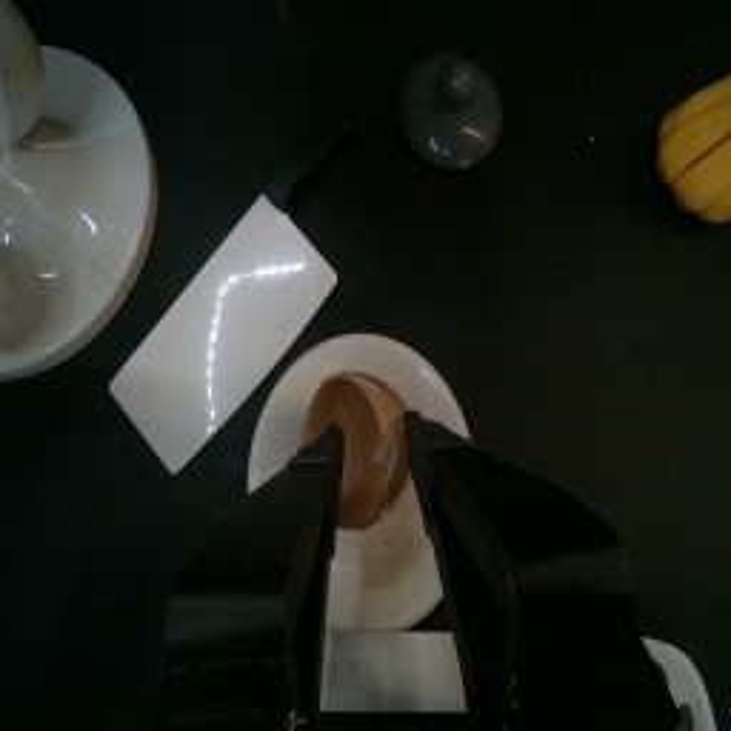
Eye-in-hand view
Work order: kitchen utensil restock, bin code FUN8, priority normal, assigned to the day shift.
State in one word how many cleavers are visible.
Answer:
One
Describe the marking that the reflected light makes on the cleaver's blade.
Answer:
a curved line of bright dots
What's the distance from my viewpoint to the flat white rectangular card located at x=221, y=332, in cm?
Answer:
Its depth is about 23.8 cm.
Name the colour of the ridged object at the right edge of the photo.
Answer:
yellow-orange
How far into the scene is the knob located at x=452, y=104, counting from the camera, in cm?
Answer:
That's 25.7 cm.
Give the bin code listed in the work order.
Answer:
FUN8
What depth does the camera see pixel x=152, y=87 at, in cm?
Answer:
That's 26.5 cm.
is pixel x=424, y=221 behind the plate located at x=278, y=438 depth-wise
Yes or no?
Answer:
Yes
